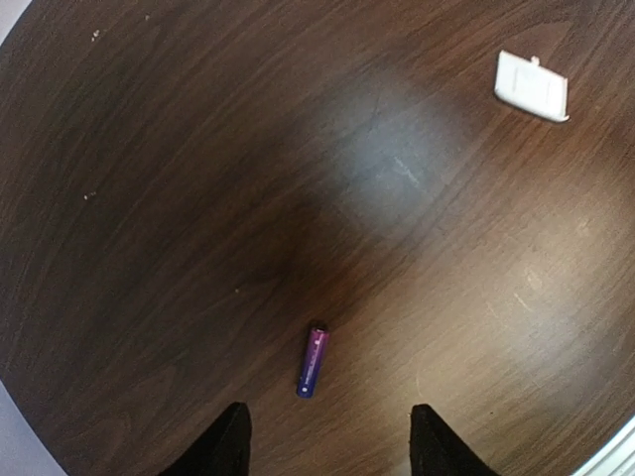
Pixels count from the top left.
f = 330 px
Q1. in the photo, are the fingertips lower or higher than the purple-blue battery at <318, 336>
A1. lower

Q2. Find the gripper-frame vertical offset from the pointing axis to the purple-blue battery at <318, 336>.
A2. down by 0.032m

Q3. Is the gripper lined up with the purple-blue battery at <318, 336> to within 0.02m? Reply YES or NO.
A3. NO

